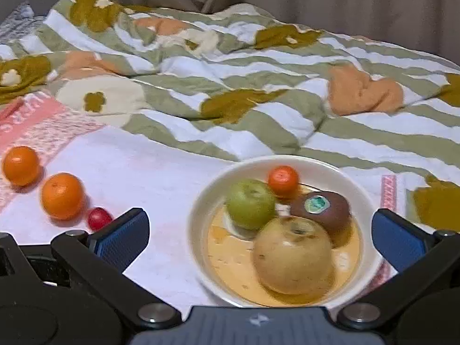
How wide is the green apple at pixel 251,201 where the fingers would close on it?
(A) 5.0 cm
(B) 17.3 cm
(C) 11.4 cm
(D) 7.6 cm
A
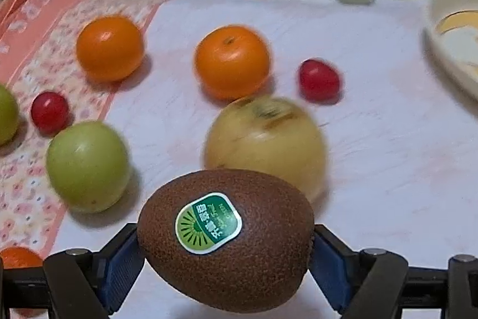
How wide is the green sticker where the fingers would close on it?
1.8 cm
